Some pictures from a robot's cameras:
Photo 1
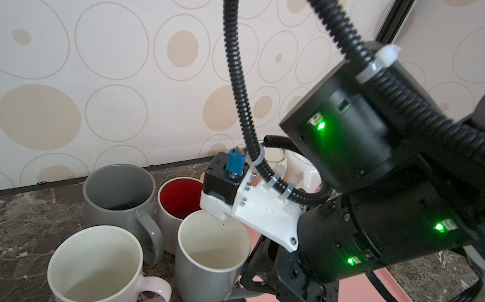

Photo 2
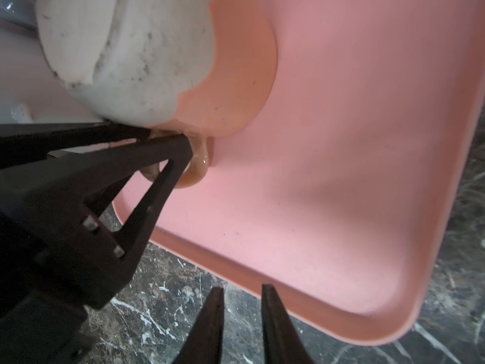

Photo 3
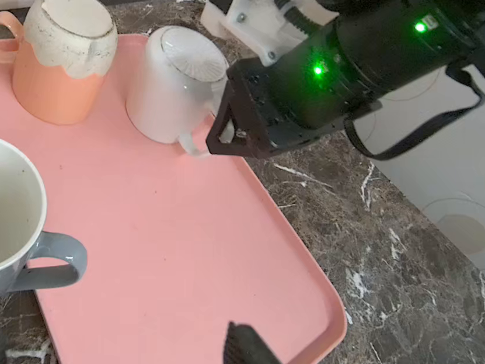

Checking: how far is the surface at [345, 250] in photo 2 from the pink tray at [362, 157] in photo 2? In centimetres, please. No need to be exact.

roughly 5 centimetres

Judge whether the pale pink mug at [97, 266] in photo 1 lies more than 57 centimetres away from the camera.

no

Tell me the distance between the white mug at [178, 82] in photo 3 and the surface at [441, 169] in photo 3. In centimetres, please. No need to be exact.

roughly 47 centimetres

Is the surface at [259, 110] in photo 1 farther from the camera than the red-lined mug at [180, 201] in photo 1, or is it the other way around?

the surface at [259, 110] in photo 1

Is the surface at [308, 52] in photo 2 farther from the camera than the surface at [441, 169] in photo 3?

no

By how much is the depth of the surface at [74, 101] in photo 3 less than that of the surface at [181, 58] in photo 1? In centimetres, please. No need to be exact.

12 centimetres

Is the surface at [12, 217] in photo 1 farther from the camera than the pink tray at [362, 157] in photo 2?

yes

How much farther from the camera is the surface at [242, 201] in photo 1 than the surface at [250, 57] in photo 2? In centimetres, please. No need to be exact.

10 centimetres

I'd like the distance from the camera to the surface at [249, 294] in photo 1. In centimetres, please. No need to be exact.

roughly 26 centimetres

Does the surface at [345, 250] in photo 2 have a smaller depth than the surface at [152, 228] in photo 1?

yes

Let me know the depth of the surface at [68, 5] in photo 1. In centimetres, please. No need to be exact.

roughly 34 centimetres

